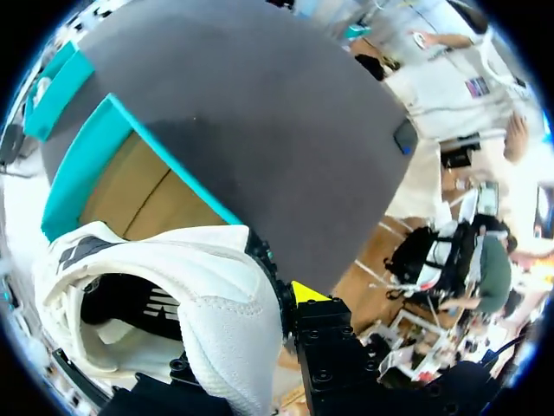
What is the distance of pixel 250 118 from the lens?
0.350 m

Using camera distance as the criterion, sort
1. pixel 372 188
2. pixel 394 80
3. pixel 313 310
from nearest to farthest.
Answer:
pixel 313 310
pixel 372 188
pixel 394 80

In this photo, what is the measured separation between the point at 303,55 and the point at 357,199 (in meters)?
0.436

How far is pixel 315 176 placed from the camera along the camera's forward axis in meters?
0.387

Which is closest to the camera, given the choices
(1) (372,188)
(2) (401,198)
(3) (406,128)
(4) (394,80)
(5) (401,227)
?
(1) (372,188)

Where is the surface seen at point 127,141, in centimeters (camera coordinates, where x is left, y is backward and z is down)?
(32.0, -27.8, -15.3)

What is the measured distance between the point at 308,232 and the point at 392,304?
6.136 ft

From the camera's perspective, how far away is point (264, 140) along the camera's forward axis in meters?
0.359

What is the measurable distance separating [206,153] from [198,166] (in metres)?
0.030

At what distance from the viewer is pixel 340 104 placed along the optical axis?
40.4cm

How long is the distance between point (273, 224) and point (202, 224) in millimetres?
142

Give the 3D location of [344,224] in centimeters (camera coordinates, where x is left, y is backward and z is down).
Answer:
(-16.3, -40.9, 3.0)

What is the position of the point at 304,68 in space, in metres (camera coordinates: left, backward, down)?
(-0.078, -0.379, -0.390)

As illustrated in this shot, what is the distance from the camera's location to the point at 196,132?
0.324 meters

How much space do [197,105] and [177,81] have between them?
10.0cm

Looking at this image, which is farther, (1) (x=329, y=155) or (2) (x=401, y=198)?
(2) (x=401, y=198)

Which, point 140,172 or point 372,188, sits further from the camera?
point 372,188

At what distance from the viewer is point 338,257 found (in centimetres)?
40.6

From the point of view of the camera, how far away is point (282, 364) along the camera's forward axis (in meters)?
1.218

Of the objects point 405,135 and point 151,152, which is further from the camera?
point 405,135

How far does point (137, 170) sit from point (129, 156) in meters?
0.042

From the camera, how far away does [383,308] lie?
144.6 centimetres

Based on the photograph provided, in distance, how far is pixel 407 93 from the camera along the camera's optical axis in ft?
1.840
